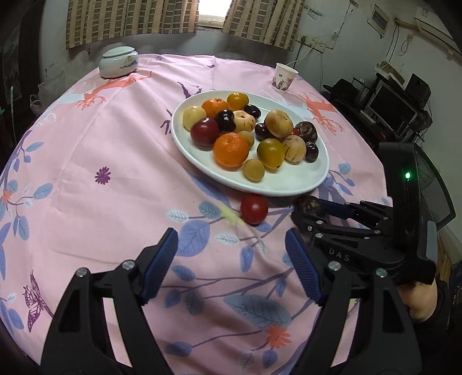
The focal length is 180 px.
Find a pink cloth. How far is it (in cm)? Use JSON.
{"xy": [93, 184], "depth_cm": 17.5}
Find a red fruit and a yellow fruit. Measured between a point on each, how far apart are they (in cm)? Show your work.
Red fruit: pixel (254, 206), depth: about 18.1 cm
Yellow fruit: pixel (254, 170), depth: about 21.3 cm
Difference across the image: about 4.0 cm
Depth difference = 21.3 - 18.1 = 3.2 cm
Straight-line distance = sqrt(difference across the image^2 + depth difference^2) = sqrt(4.0^2 + 3.2^2) = 5.1 cm
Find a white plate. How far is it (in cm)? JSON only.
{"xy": [292, 180], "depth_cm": 24.2}
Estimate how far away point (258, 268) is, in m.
0.16
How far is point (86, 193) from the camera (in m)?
0.17
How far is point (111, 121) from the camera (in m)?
0.25
